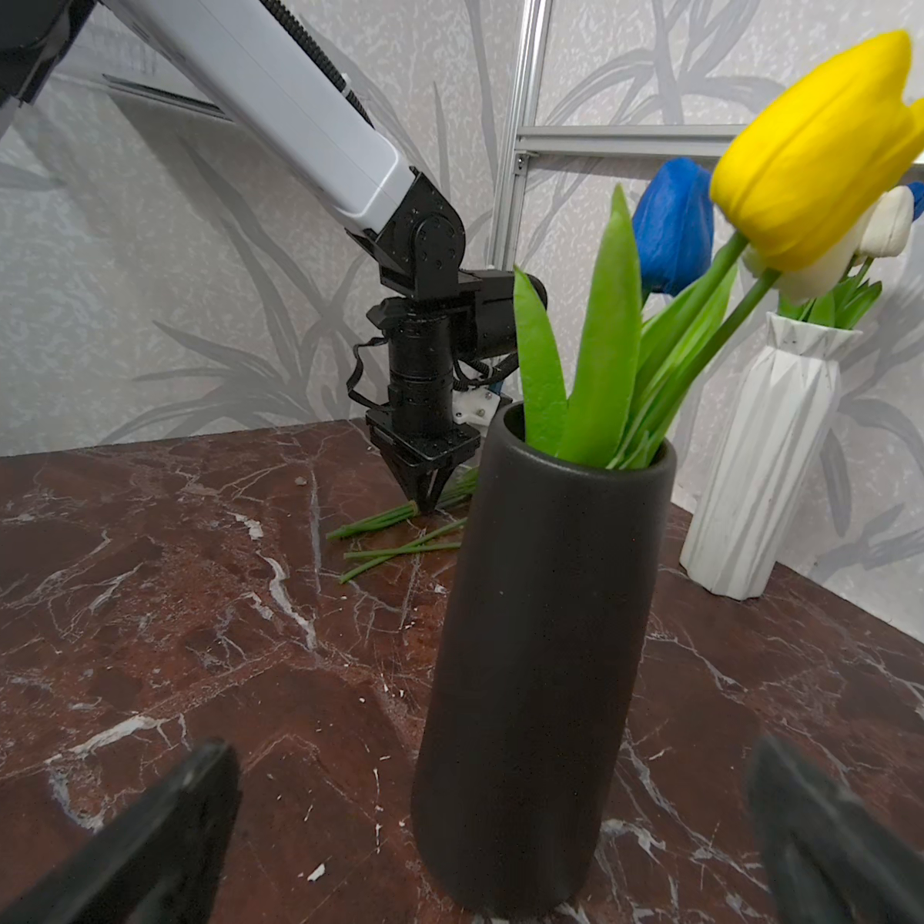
[request] Counting the black vase at x=560, y=556 and the white ribbed vase at x=791, y=383, how many lie further right in the image than the white ribbed vase at x=791, y=383: none or one?
[reply] None.
[request] If this image were spun half a turn, would the gripper appear left of the white ribbed vase at x=791, y=383?
[reply] No.
[request] Suppose the black vase at x=560, y=556 and the white ribbed vase at x=791, y=383 were aligned directly in front of the lens, one behind the other. Which would hide the other, the white ribbed vase at x=791, y=383 or the black vase at x=560, y=556?
[reply] The black vase.
